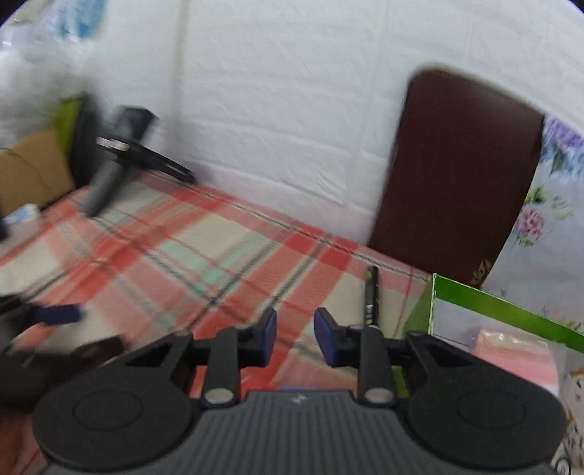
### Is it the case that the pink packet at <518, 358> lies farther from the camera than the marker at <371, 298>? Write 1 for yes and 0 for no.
0

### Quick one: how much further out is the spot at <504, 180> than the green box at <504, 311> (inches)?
1.7 in

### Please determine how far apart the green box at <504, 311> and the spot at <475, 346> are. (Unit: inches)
1.7 in

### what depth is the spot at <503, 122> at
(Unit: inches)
8.2 in

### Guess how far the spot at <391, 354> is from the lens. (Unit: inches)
3.4 in

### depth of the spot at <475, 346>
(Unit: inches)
7.7 in

